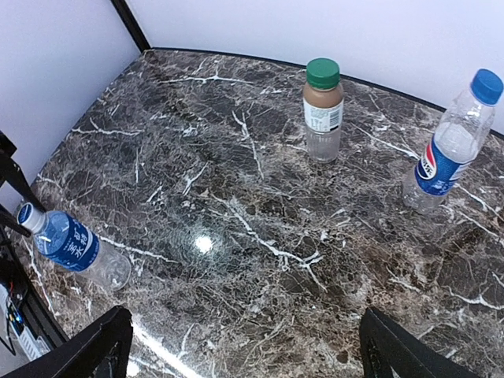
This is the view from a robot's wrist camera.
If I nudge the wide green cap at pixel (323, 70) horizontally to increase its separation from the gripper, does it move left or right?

right

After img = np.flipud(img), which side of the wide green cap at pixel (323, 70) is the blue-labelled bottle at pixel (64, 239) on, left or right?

left

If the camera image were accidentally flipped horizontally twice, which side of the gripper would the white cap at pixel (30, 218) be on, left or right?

left

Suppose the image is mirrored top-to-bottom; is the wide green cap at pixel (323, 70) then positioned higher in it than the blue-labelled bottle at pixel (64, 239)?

no

